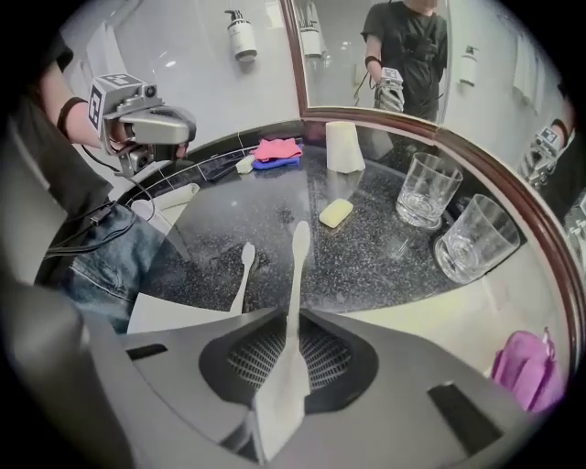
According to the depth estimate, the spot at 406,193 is 17.9 cm from the camera.
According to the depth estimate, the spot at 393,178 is 26.4 cm from the camera.
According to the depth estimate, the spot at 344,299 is 14.0 cm from the camera.
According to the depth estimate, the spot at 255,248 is 20.1 cm from the camera.
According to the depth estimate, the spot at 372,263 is 16.0 cm from the camera.
